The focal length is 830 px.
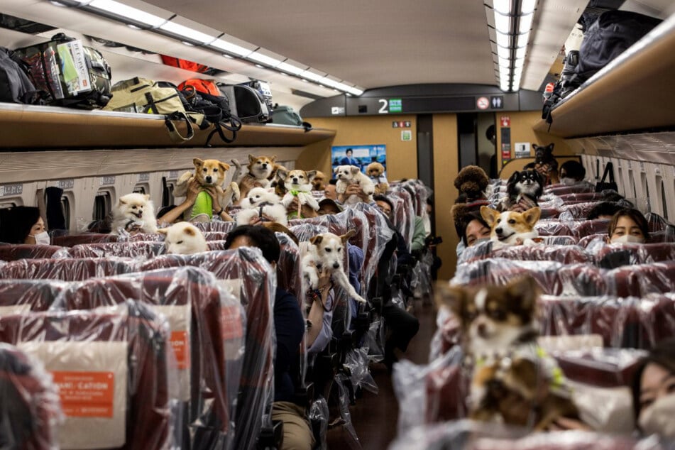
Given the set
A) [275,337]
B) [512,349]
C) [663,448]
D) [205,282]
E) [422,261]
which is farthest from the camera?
[422,261]

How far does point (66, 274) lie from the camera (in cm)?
384

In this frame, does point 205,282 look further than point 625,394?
Yes

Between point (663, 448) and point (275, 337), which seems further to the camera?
point (275, 337)

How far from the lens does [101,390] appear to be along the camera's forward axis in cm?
233

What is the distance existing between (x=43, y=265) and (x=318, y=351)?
165 centimetres

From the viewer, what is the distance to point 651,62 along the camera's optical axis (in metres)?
3.23

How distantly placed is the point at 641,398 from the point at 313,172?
28.7 ft

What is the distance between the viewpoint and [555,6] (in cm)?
593

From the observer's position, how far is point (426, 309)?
10820 mm

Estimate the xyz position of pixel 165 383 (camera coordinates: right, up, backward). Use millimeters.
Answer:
(-496, -456, -2381)

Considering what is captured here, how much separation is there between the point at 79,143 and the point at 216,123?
183 centimetres

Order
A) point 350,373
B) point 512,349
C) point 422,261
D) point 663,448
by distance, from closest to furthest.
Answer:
point 663,448
point 512,349
point 350,373
point 422,261

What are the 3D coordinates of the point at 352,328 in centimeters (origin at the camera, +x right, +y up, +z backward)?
(11, -74, -596)

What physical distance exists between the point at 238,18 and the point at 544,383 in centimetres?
545

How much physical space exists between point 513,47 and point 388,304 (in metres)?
2.89

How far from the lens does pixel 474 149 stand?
14781 mm

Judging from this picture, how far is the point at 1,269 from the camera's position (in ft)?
12.3

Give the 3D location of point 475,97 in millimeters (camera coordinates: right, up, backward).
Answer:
(2347, 2160, -14039)

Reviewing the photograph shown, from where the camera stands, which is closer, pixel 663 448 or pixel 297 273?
pixel 663 448

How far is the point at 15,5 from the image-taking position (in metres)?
5.22

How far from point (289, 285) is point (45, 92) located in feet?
8.01

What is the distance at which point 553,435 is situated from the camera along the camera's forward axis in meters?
1.41
